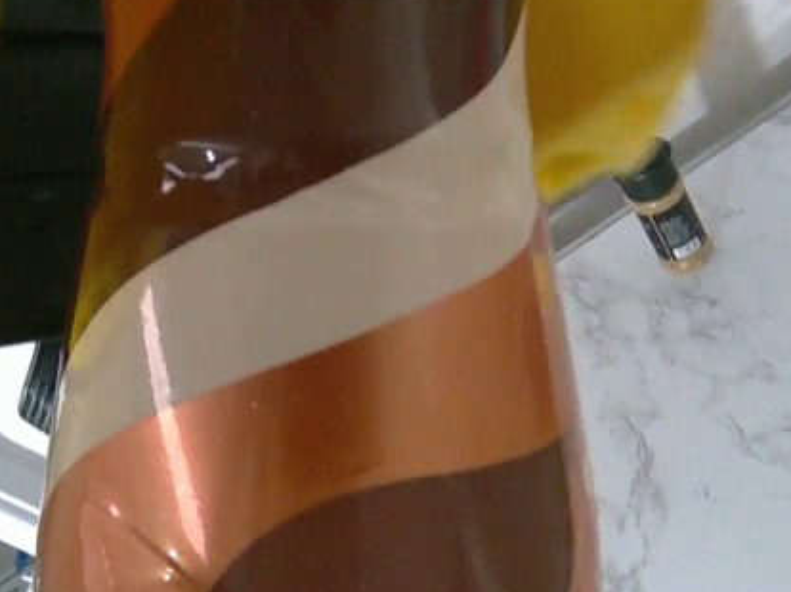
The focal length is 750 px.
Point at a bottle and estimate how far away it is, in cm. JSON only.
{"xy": [320, 377], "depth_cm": 5.7}
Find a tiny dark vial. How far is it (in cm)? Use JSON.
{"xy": [663, 212], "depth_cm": 52.8}
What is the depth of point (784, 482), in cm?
42.6
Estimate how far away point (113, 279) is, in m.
0.06
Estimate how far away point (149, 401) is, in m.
0.06
